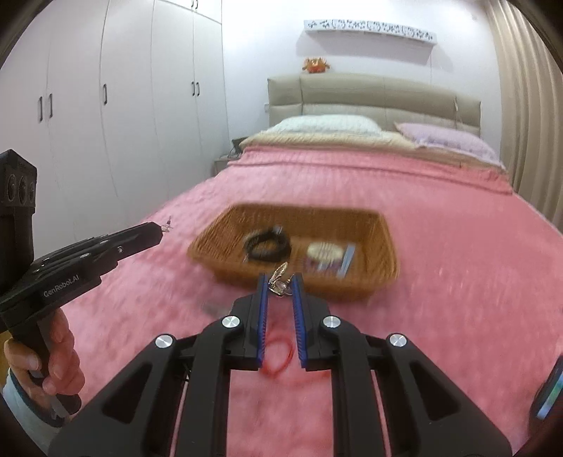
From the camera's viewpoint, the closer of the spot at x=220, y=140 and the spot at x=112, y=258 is the spot at x=112, y=258.
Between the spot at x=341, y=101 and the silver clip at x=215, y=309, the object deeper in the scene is the spot at x=341, y=101.
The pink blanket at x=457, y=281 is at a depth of 264 mm.
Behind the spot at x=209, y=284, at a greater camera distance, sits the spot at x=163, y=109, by 862 mm.
